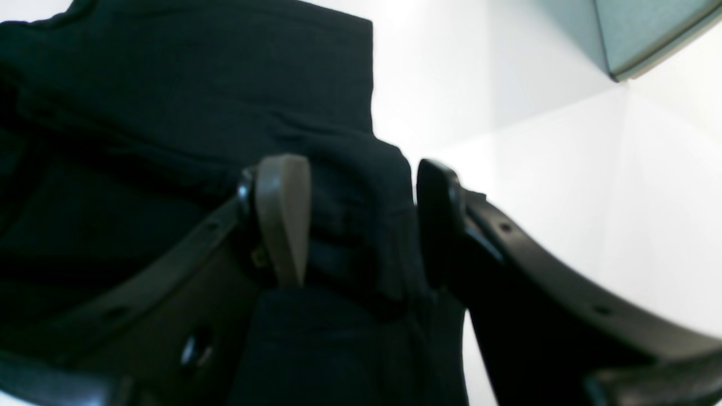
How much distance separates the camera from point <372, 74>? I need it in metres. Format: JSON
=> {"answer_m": 0.232}
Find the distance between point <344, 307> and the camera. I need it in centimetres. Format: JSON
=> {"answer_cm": 15.9}
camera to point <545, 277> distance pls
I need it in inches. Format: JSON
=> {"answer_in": 2.5}
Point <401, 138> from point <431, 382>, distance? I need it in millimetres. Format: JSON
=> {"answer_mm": 154}
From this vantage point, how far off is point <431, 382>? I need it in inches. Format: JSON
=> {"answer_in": 6.3}
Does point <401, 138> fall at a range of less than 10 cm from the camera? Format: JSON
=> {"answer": false}
